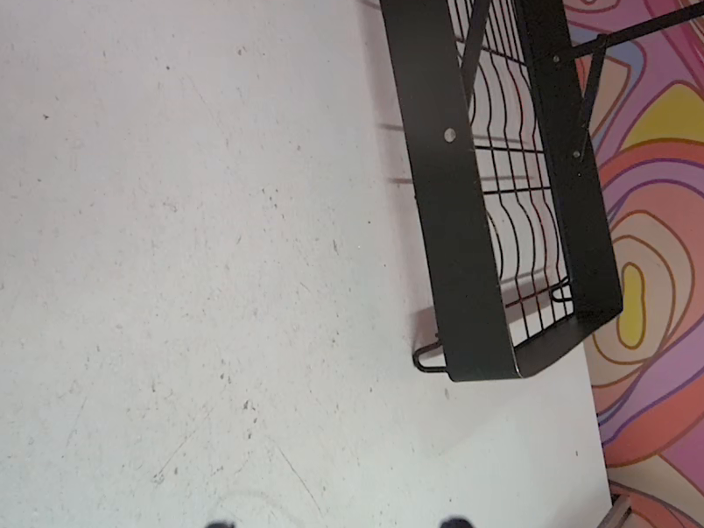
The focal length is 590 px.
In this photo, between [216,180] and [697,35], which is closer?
[216,180]

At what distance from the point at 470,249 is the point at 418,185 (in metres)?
0.06

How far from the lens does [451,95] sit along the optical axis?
377 millimetres

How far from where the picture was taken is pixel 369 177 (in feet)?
1.34

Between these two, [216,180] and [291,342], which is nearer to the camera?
[216,180]

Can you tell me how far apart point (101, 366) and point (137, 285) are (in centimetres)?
3.6

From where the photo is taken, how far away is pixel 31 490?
21.7 cm

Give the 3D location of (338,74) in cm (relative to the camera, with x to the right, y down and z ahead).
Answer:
(-1.0, -12.2, 39.6)

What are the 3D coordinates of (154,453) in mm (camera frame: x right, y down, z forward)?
(-86, 76, 257)

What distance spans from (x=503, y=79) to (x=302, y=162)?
0.30 metres

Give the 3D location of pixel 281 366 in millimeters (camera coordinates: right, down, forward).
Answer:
(-39, 51, 321)

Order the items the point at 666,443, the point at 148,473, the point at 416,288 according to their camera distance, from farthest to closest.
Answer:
the point at 666,443
the point at 416,288
the point at 148,473

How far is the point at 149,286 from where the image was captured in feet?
0.87

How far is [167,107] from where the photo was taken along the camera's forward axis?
11.19 inches

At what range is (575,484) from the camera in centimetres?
60.5

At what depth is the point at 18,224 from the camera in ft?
0.73

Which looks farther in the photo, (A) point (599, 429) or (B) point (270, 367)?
(A) point (599, 429)

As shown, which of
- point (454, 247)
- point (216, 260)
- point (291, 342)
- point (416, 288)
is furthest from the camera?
point (416, 288)

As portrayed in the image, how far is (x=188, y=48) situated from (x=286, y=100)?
0.07m

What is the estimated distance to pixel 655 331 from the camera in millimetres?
694

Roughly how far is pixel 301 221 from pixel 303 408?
0.329ft

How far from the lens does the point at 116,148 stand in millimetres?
259

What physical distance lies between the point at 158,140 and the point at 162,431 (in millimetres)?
126
